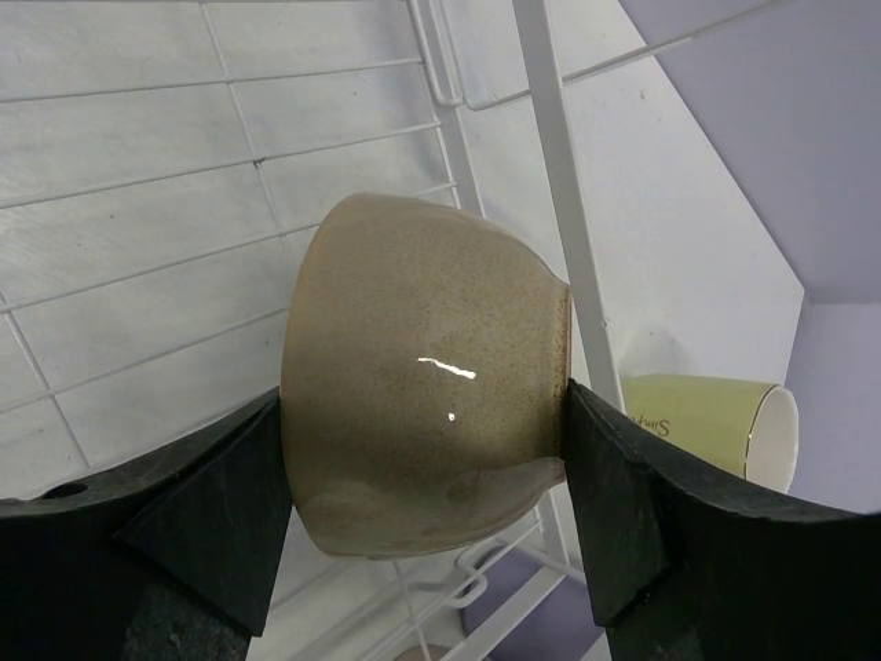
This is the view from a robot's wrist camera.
> If you covered the left half of this photo with your hand, would most of the grid still be visible?
no
> If this photo were placed immediately to the left of another photo, would the grid be closer to the join than to this photo's outer edge?
no
